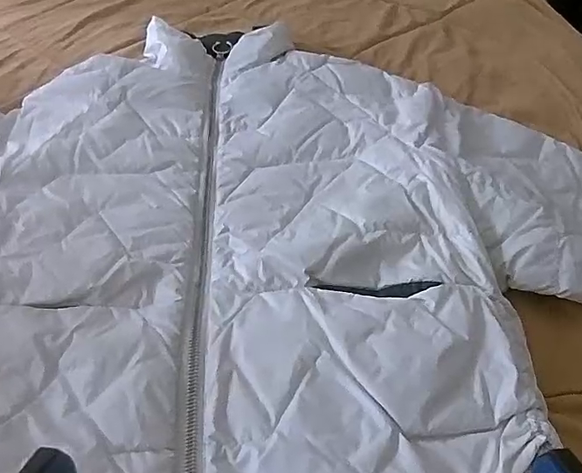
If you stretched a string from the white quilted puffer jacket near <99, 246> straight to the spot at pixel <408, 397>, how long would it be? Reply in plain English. The white quilted puffer jacket near <99, 246> and the spot at pixel <408, 397> sit about 291 mm from each other.
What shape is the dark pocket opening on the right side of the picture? A long, narrow slit
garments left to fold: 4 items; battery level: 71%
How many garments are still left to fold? 4 items
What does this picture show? A white quilted jacket with a front zipper is laid out on a tan fabric surface, with dark gripper tips just visible in the bottom corners.
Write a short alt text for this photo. White puffer jacket on tan fabric
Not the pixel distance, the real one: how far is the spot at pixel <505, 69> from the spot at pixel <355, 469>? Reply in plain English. The distance of the spot at pixel <505, 69> from the spot at pixel <355, 469> is about 687 mm.
